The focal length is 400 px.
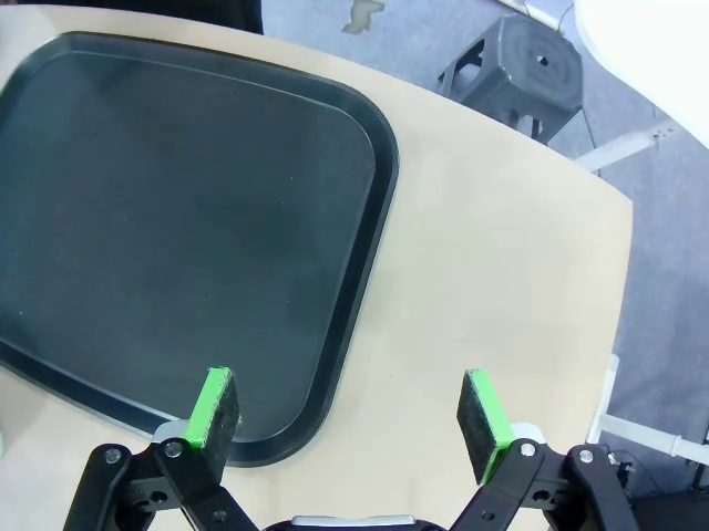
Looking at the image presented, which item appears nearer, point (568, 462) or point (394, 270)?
point (568, 462)

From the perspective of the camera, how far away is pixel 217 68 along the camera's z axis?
256 millimetres

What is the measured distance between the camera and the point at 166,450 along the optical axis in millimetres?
86

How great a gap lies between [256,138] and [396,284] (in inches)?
5.51

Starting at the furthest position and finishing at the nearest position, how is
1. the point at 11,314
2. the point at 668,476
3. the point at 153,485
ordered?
the point at 668,476, the point at 11,314, the point at 153,485

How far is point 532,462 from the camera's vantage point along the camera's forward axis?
0.084 m

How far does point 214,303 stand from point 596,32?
498mm

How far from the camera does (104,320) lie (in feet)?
0.775

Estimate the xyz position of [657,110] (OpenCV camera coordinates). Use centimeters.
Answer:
(140.9, -77.7, 137.7)

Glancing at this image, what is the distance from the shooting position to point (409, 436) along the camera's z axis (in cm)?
27.0

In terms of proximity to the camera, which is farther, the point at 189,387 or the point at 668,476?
the point at 668,476

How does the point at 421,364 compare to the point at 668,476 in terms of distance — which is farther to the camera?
the point at 668,476

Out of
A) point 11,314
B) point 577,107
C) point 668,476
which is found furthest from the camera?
point 668,476

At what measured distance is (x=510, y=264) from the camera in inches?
11.34

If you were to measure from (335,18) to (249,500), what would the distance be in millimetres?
1399

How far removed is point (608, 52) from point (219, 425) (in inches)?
20.32

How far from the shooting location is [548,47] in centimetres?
84.2

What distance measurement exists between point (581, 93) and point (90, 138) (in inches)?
41.36

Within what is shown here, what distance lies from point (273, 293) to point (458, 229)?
138mm

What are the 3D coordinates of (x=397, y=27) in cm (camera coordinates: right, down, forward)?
(14.1, -86.6, 120.4)

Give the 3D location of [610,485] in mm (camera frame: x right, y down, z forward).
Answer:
(61, 50, 72)

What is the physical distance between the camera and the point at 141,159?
24.7 cm

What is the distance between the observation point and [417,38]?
1210mm
